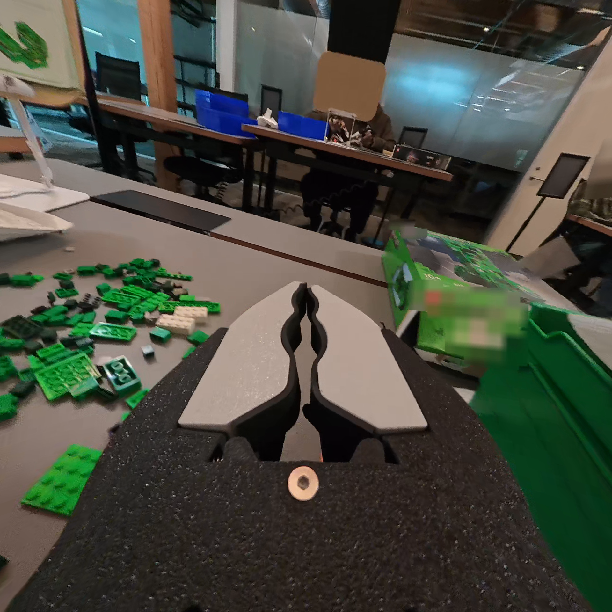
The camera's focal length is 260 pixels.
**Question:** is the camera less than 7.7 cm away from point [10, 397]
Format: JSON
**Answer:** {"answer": false}

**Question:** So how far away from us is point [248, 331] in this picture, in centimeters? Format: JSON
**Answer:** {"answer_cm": 9.3}

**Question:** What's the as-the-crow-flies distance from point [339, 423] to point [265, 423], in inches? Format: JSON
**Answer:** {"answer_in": 0.8}

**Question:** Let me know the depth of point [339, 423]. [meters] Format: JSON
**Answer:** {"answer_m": 0.068}

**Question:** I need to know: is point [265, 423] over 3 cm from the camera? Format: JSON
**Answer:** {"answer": true}

